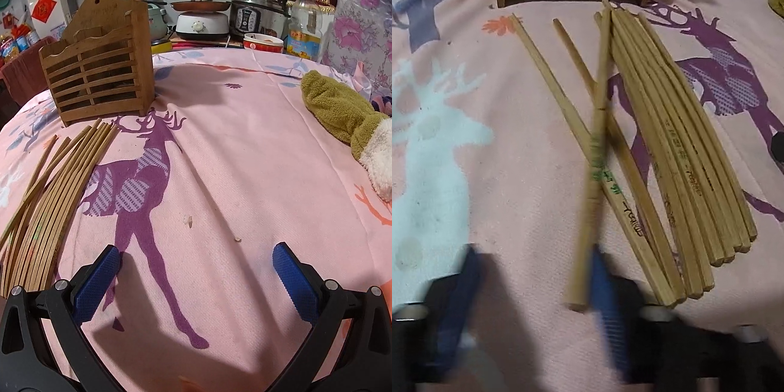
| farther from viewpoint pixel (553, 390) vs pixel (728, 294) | Pixel (728, 294). |
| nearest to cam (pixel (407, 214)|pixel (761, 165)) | Pixel (407, 214). |
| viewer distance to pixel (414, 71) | 16.5 centimetres. |
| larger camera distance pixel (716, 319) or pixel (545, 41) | Pixel (545, 41). |
